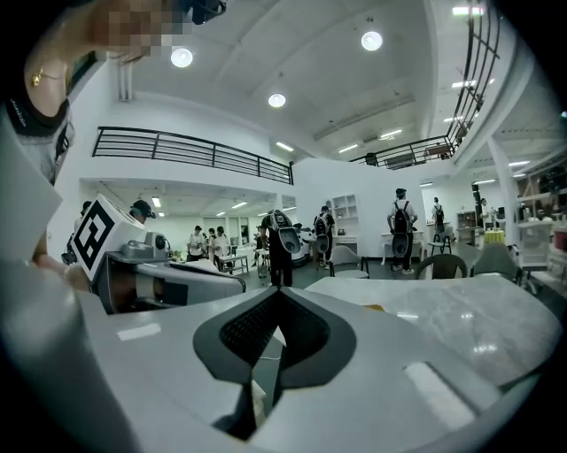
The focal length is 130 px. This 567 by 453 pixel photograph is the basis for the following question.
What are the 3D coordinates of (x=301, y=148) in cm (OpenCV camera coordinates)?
(96.6, -344.0, 566.4)

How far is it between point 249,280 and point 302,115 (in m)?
6.31

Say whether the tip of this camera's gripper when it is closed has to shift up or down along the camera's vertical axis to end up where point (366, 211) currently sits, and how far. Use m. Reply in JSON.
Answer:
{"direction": "up", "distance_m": 0.336}

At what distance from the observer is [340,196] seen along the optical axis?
11.753ft

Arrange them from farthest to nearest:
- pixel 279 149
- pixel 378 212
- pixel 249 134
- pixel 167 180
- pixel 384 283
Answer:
1. pixel 279 149
2. pixel 249 134
3. pixel 378 212
4. pixel 167 180
5. pixel 384 283

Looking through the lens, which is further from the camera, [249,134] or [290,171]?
[290,171]

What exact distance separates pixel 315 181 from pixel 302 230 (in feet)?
5.45

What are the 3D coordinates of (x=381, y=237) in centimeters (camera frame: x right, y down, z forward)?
(248.5, 36.6, 284.2)

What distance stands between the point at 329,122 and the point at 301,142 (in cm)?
159.0

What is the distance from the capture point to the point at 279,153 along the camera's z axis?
233.15 inches

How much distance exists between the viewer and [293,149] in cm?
582.5

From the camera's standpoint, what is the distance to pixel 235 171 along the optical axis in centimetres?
347.8

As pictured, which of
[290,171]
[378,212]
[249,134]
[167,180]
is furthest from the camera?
[290,171]

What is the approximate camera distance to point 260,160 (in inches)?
167.33

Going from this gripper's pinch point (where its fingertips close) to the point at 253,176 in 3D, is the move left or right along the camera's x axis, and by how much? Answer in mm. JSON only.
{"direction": "left", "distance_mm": 798}

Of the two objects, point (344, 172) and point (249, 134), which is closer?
point (344, 172)

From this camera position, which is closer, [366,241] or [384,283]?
[384,283]

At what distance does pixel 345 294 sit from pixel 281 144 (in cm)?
658.7

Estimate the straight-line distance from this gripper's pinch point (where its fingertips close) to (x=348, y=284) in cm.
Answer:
79.9

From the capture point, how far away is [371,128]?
4.96 meters

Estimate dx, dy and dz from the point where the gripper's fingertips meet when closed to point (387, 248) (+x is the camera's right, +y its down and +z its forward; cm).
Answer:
(258.2, 56.1, 259.1)

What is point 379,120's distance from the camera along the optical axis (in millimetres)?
4357

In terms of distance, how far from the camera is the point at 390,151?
156.46 inches

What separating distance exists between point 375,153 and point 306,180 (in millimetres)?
2931

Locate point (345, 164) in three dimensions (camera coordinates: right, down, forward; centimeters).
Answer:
(190.1, -171.2, 349.6)

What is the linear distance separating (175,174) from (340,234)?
448.8 centimetres

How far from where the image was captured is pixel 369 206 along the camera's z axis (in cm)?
307.5
